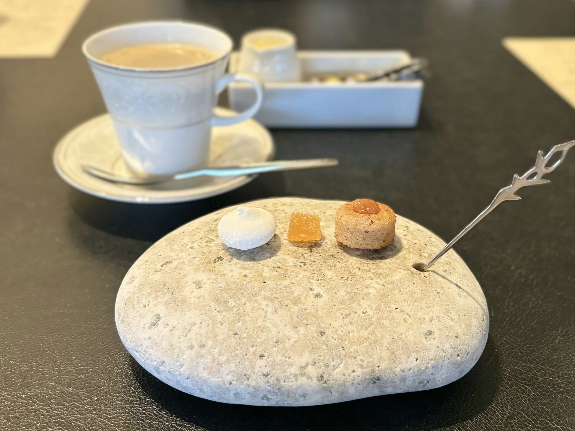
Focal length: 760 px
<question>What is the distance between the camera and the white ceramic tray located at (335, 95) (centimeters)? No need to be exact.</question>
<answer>54cm.</answer>
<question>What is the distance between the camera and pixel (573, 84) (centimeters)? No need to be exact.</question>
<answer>66cm.</answer>
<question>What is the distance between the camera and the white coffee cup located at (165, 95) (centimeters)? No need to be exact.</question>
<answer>44cm.</answer>
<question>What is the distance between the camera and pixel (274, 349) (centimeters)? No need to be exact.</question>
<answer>34cm.</answer>
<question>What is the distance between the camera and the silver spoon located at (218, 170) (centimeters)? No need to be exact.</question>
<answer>46cm.</answer>
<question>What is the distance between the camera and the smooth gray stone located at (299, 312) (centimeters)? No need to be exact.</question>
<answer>35cm.</answer>
